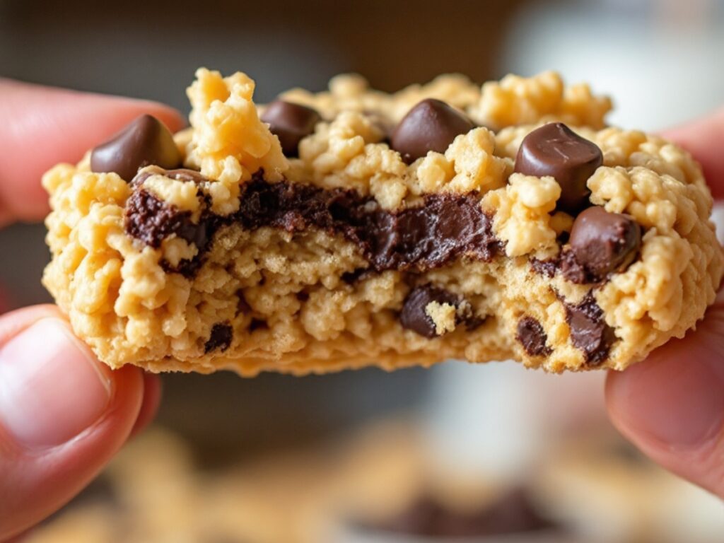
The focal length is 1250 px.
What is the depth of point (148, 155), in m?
0.145
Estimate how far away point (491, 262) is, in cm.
14.4
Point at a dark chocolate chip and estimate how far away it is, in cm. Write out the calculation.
Position in the image: (137, 149)
Edges: (90, 162), (173, 139)
Size in the image = √((173 − 90)² + (162 − 139)²) = 86 px
Actual size ≈ 1.0 cm
Distance from the camera = focal length × actual size / size in the image = 1250 × 1.0 / 86 = 14.5 cm
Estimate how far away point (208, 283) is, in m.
0.143
